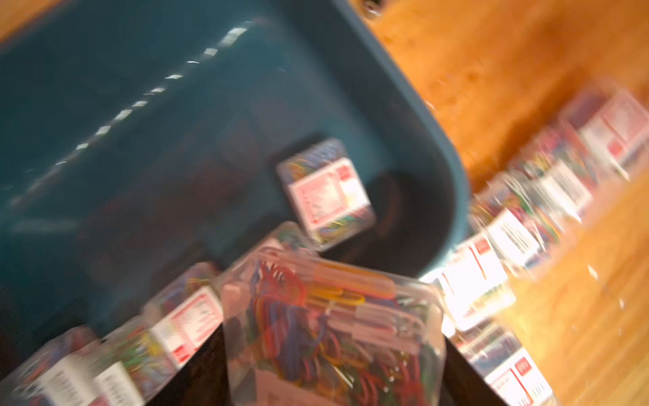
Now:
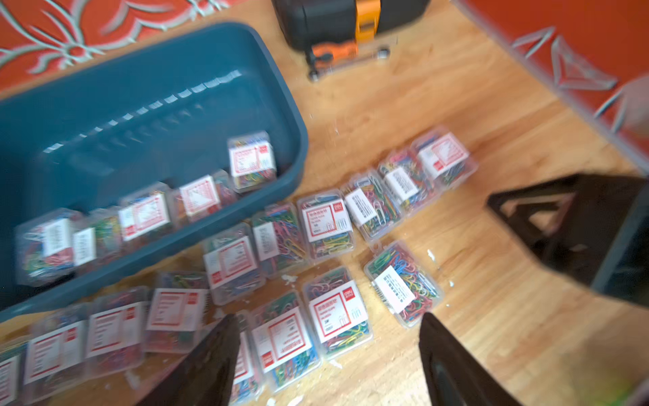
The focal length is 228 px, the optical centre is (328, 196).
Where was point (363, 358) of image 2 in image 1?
out of view
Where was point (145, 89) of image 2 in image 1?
[93, 93]
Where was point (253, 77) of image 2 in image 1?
[274, 27]
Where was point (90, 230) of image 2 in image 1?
[117, 367]
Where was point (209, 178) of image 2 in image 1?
[273, 242]
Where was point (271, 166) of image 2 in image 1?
[365, 202]
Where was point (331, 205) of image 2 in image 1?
[471, 245]
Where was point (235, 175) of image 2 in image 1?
[313, 227]
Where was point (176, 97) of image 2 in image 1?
[152, 93]
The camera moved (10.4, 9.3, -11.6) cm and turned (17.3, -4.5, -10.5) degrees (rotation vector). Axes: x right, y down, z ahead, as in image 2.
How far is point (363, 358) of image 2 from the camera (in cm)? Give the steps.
Match in image 1: out of view, so can't triangulate
Depth by eye ≈ 22.7 cm
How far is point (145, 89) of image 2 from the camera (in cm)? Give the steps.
Match in image 1: (93, 93)
Lens distortion: small, but non-square pixels can throw off triangulation
Depth by eye ≈ 31.5 cm
